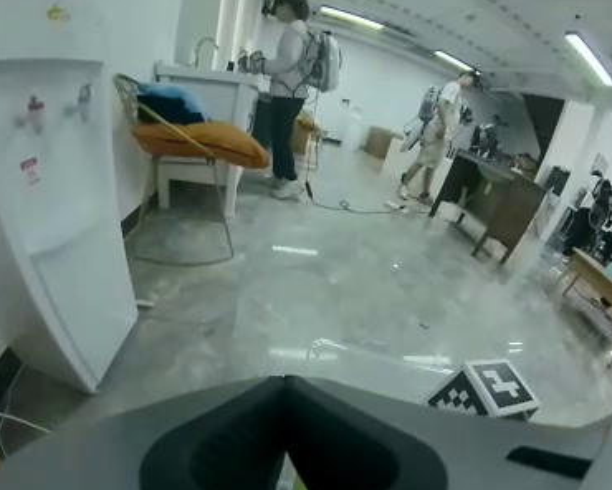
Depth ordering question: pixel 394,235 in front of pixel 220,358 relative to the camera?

No.

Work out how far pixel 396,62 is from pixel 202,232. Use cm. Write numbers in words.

Five hundred forty-one centimetres.

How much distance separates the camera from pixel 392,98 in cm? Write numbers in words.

Four hundred eighty-two centimetres.

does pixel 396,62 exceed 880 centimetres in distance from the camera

No.

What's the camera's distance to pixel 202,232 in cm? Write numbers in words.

One hundred thirty-four centimetres.

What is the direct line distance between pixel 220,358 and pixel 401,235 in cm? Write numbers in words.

One hundred ninety-one centimetres.

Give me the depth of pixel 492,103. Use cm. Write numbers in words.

Four hundred forty-six centimetres.

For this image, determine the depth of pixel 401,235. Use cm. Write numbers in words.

Two hundred twenty centimetres.

